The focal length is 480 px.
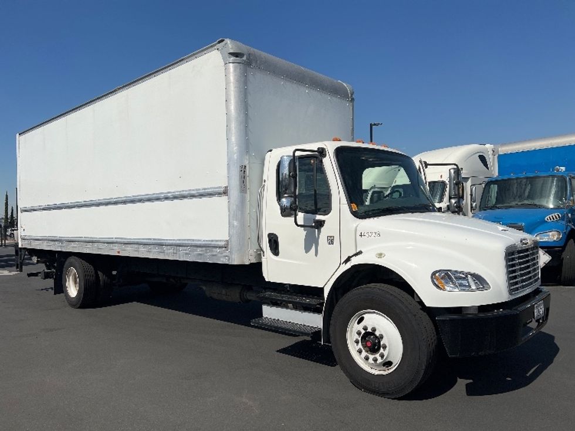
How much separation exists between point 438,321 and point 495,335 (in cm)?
45

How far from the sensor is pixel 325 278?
15.9ft

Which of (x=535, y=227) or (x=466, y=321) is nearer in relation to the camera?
(x=466, y=321)

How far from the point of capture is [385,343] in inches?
164

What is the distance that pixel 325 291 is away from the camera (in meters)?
4.75

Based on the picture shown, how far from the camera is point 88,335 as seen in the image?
6.74 metres

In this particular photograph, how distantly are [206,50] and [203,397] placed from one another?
3.77 meters

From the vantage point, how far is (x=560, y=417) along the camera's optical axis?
378 centimetres

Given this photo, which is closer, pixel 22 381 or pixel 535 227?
pixel 22 381

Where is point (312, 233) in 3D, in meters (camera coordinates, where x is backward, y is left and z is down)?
(-4.93, -0.26, 0.19)

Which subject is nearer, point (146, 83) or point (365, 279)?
point (365, 279)

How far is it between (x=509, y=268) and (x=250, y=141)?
291cm

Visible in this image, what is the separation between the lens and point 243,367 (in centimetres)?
516

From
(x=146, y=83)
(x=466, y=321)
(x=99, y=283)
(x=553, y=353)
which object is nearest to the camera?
(x=466, y=321)

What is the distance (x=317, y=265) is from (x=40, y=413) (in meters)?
2.80

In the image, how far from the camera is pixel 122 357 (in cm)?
566

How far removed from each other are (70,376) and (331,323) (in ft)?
9.18

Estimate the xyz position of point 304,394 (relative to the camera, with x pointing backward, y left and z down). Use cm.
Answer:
(-437, -16, 163)

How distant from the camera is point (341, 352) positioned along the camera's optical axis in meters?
4.46

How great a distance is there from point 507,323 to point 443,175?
28.4ft

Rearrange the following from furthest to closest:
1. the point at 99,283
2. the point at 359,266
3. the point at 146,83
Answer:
1. the point at 99,283
2. the point at 146,83
3. the point at 359,266

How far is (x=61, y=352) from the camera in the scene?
5926 millimetres

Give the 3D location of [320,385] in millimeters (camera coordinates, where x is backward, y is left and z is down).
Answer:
(-4582, -310, 1617)
